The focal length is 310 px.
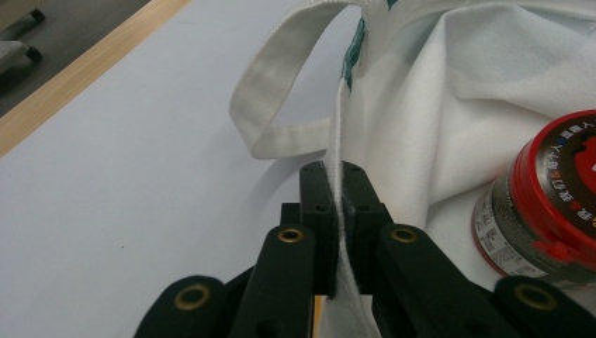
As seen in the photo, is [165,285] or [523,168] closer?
[523,168]

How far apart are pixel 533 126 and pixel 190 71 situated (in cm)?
27.6

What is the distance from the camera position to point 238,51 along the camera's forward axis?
0.292m

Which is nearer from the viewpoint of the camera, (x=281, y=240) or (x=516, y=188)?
(x=281, y=240)

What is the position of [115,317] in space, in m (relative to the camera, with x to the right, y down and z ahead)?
(-0.115, 0.095, 0.192)

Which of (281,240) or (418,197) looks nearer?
(281,240)

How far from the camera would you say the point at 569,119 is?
124mm

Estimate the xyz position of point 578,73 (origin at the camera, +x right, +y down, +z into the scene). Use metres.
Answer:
(0.156, -0.052, 0.167)

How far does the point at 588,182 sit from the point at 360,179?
0.284ft

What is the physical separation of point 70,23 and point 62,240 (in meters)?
1.772

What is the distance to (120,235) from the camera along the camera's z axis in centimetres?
22.0

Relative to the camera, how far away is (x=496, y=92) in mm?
187

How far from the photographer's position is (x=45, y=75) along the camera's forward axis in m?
1.336

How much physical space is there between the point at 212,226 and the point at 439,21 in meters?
0.194

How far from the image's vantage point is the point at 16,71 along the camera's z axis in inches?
54.50

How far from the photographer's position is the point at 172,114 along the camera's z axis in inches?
10.54

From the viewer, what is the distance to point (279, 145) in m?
0.197

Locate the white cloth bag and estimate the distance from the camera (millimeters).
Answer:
(451,85), 199 millimeters

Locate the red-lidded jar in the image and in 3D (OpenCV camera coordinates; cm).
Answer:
[548, 197], at (9.3, 1.1, 11.2)
